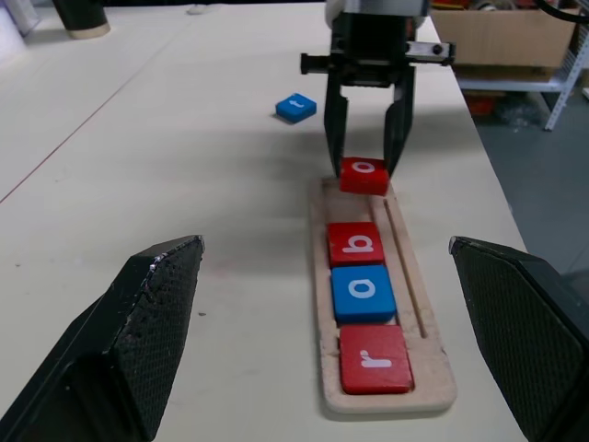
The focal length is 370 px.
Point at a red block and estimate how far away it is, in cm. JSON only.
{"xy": [375, 367], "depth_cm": 16.5}
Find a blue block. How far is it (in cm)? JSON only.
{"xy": [361, 289], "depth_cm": 19.6}
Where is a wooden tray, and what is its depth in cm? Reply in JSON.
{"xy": [332, 206], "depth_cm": 25.5}
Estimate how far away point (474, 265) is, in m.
0.091
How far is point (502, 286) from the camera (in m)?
0.078
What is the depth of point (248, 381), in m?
0.172
